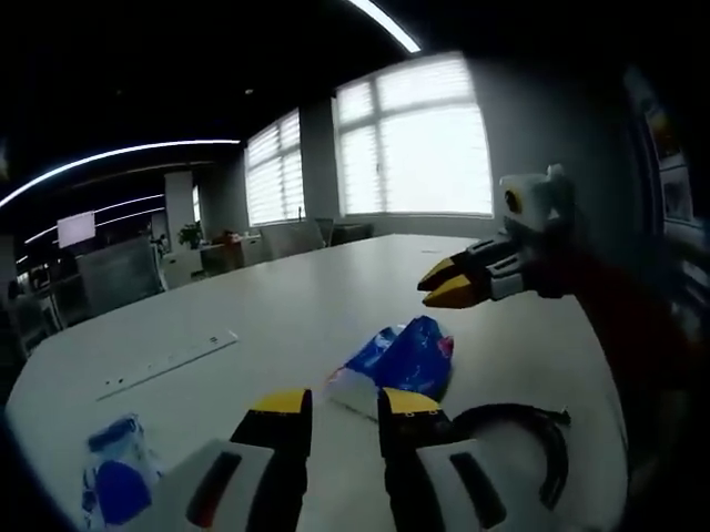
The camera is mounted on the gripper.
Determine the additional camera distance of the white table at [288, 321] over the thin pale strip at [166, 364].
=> about 0.15 meters
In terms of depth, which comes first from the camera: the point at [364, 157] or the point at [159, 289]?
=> the point at [159, 289]
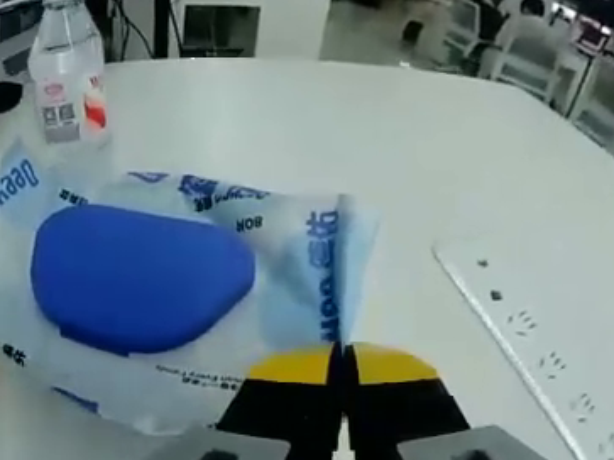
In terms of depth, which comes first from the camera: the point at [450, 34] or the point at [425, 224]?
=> the point at [425, 224]
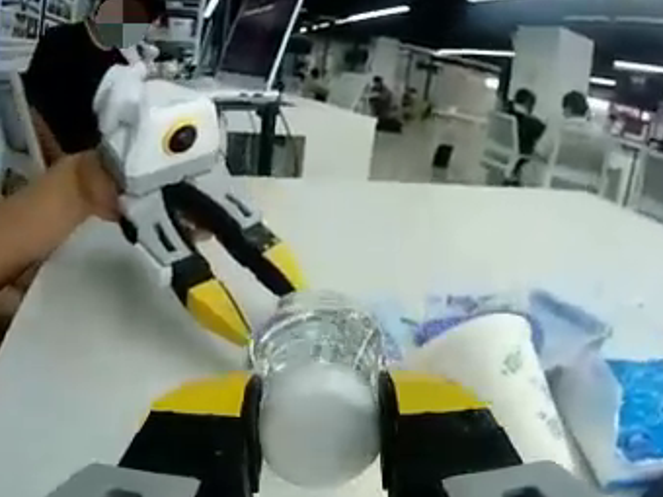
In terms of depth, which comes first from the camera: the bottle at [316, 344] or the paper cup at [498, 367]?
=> the bottle
